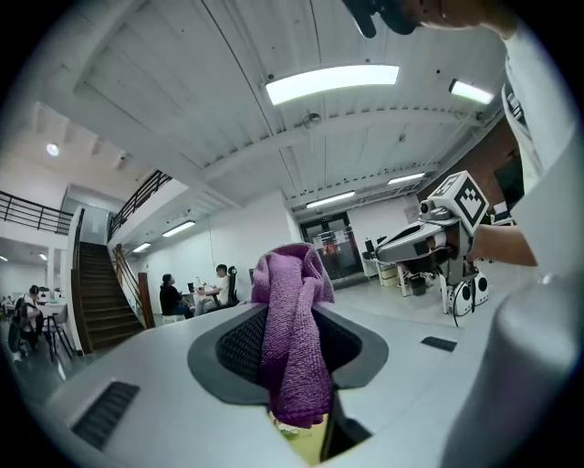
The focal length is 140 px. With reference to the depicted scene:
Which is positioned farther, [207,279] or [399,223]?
[399,223]

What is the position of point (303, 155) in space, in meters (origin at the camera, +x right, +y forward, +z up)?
(0.248, 2.086, 1.297)

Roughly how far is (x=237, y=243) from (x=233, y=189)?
1.117m

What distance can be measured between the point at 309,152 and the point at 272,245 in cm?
180.6

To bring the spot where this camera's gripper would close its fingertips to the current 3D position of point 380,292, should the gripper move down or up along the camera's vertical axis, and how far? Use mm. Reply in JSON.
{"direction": "down", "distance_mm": 1349}

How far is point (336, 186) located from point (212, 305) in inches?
149.12

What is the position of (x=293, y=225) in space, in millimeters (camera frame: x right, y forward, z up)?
(117, 3249, 211)

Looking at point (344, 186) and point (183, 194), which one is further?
point (344, 186)

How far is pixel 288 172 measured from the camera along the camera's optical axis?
2442 millimetres

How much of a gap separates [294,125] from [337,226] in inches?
147.11

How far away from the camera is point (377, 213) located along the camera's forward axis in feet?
13.461

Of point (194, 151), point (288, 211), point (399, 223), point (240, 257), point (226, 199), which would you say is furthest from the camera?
point (399, 223)

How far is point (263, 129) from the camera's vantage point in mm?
1458

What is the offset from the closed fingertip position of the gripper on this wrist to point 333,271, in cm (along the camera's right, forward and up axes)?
(149.7, 426.1, -120.9)

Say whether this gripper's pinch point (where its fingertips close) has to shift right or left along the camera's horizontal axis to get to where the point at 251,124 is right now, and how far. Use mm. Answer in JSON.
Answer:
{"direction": "left", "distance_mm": 448}

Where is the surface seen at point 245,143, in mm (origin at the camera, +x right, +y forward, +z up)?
(-570, 1611, 1214)

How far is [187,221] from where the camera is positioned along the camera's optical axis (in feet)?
8.175

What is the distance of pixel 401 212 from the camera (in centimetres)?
393.7

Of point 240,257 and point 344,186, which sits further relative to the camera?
point 344,186

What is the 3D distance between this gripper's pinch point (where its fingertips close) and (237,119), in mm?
1853

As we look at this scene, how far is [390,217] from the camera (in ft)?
13.131

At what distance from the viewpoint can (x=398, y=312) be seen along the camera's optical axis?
66.90 inches

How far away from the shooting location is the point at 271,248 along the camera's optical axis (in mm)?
2651

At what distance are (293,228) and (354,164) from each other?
1.949 m

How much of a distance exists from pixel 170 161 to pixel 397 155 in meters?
4.186

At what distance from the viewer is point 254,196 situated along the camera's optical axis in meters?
2.930

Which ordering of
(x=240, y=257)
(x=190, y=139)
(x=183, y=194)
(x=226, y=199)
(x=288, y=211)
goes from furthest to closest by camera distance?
1. (x=288, y=211)
2. (x=240, y=257)
3. (x=226, y=199)
4. (x=183, y=194)
5. (x=190, y=139)
